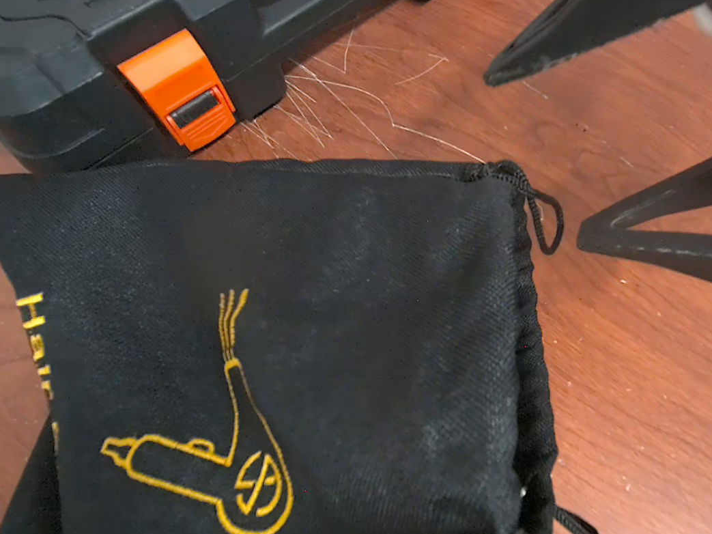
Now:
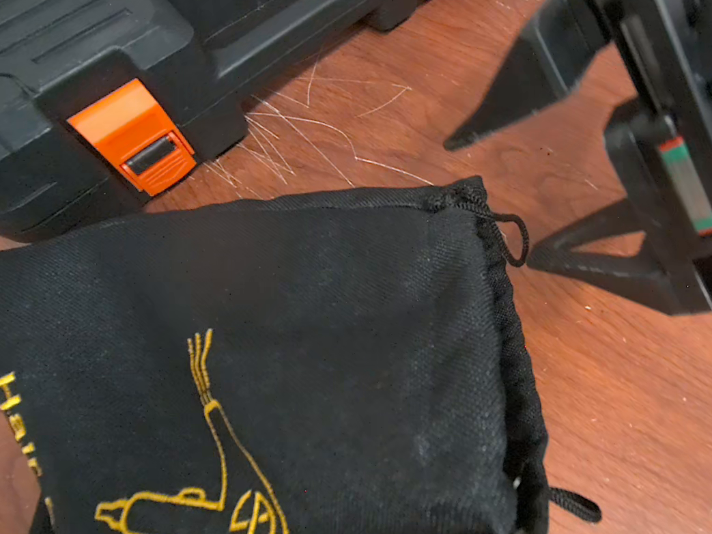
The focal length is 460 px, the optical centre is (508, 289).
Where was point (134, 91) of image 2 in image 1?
[183, 42]
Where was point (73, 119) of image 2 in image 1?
[123, 66]
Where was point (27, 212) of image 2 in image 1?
[74, 156]
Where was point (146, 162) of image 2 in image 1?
[189, 115]
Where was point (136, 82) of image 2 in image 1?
[186, 33]
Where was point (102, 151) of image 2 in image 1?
[148, 101]
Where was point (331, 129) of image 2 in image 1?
[368, 95]
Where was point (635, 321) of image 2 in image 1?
[670, 297]
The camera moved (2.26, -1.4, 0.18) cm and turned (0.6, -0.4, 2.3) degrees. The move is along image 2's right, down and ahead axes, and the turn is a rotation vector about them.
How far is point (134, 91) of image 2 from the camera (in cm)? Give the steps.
Match in image 1: (183, 42)
Lens distortion: small, but non-square pixels can throw off triangulation
Depth by eye ≈ 23.1 cm
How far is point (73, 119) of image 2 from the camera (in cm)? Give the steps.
Match in image 1: (123, 66)
Lens distortion: small, but non-square pixels can throw off triangulation
Depth by eye ≈ 22.1 cm
